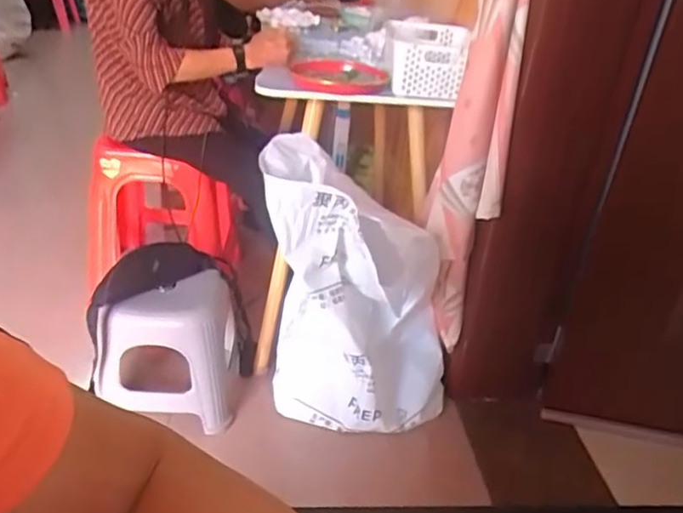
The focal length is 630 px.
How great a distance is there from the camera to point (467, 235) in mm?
1384

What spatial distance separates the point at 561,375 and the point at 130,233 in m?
1.330

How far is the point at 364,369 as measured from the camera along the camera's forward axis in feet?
4.507

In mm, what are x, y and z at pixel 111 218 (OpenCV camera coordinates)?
(-598, -98, 1646)

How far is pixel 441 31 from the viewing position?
1536 millimetres

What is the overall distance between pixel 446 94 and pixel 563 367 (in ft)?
2.462

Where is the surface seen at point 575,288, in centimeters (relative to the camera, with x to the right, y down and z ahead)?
(58.5, 8.2, 156.1)

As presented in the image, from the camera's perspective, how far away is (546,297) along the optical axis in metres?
1.572

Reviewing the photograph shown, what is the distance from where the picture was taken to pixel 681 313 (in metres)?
1.443

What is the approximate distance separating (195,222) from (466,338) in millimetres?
776

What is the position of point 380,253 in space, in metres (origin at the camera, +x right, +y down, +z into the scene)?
(0.081, -0.006, 1.300)

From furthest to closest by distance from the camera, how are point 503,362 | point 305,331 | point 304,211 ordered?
1. point 503,362
2. point 305,331
3. point 304,211

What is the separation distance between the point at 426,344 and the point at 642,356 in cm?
52.3

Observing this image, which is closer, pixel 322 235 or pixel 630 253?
pixel 322 235

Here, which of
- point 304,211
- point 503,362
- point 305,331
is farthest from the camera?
point 503,362

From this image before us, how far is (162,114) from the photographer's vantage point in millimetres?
1515

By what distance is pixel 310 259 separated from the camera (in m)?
1.278

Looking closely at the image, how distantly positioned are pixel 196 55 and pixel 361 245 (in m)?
0.564

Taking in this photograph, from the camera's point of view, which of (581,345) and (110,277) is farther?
(581,345)

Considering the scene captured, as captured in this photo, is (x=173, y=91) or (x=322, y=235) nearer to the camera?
(x=322, y=235)

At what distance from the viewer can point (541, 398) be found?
1597mm

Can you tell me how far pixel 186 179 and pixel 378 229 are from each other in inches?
23.80

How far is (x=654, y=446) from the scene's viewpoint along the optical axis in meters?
1.499
